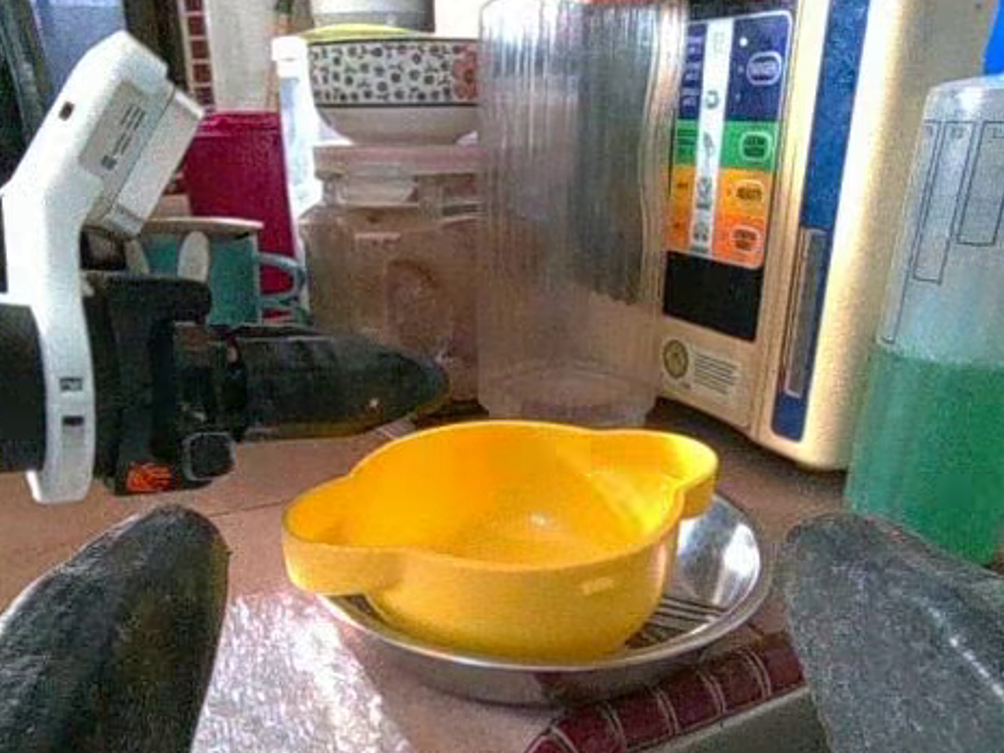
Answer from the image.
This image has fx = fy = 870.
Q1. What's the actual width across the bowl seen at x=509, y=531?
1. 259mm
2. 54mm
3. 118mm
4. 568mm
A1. 3

